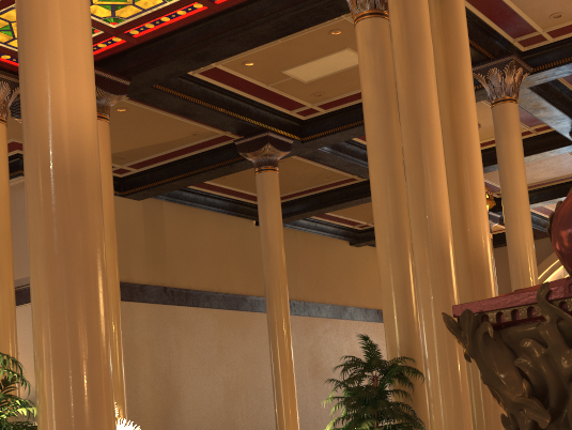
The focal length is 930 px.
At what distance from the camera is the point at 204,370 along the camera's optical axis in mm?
17985

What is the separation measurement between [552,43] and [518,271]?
320 cm

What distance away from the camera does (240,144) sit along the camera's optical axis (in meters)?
14.6

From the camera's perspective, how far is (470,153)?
861cm

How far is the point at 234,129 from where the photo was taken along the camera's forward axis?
46.4 ft

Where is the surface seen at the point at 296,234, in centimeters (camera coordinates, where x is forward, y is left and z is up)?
(2149, -27, -47)

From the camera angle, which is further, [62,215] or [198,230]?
[198,230]

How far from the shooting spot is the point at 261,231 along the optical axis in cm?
1425

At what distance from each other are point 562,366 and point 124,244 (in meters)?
16.3

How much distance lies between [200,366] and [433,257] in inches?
429

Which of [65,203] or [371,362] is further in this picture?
[371,362]

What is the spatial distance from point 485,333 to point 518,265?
10.9 metres

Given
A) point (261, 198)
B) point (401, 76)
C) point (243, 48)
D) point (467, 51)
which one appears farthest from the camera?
point (261, 198)

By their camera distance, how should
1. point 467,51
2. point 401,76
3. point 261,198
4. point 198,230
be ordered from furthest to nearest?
point 198,230 → point 261,198 → point 467,51 → point 401,76

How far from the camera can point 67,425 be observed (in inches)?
168

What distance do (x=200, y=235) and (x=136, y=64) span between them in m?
7.24

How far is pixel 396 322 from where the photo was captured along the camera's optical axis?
28.7 ft

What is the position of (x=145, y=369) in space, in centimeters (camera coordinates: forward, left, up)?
(1675, 244, -277)

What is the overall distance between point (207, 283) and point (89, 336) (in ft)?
46.8

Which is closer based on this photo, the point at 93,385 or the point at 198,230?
the point at 93,385

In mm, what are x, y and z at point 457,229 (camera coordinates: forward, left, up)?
(8517, -1583, -131)

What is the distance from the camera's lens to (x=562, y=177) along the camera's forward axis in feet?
64.2

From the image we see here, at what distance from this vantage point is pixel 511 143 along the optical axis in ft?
39.5
